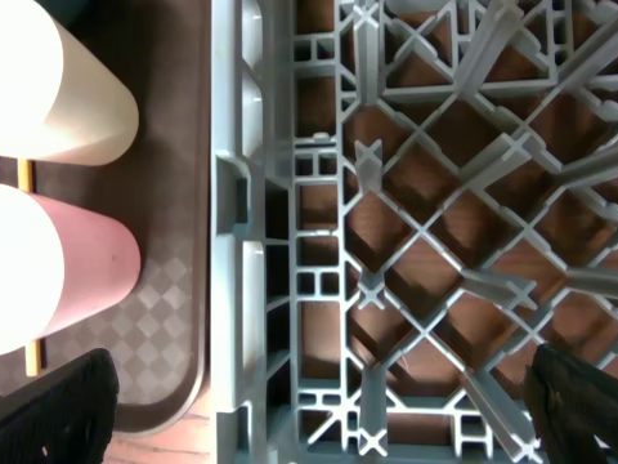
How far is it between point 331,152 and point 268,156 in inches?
1.95

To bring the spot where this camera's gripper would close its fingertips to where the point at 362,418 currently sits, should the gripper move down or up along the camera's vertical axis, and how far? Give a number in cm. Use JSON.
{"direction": "down", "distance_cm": 3.8}

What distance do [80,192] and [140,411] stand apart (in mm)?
144

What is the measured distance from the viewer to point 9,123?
7.32 inches

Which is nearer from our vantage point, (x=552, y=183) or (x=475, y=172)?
(x=475, y=172)

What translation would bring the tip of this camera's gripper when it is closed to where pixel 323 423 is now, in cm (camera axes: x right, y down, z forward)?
(0.7, 7.2, 13.7)

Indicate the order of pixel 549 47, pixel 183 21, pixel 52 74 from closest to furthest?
pixel 52 74
pixel 549 47
pixel 183 21

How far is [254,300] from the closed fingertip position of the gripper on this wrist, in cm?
9.3

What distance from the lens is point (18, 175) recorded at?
277mm

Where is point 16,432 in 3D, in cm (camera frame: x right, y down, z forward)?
(-4.8, 3.3, 6.9)

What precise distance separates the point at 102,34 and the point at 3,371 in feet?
0.761

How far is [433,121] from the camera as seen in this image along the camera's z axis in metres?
0.226

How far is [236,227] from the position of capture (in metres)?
0.171

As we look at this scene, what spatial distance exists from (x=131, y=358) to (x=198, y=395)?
0.051 meters

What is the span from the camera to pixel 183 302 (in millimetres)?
258

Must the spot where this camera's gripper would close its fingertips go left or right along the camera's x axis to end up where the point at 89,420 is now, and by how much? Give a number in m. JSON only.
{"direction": "left", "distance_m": 0.048}

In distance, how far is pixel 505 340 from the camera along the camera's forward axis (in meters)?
0.223

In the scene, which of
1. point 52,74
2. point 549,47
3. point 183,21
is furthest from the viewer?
point 183,21

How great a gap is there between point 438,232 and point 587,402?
0.565ft

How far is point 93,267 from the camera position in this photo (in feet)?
0.678

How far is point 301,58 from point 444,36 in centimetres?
8.3

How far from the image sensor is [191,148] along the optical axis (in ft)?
0.860

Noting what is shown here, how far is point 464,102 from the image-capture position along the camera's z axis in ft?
0.782

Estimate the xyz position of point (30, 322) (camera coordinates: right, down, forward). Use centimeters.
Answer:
(-12.0, 3.9, 18.0)

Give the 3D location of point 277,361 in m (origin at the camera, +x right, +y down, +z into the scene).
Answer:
(-0.016, 0.068, 0.219)

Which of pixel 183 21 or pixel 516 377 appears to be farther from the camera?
pixel 183 21

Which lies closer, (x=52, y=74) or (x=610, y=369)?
(x=52, y=74)
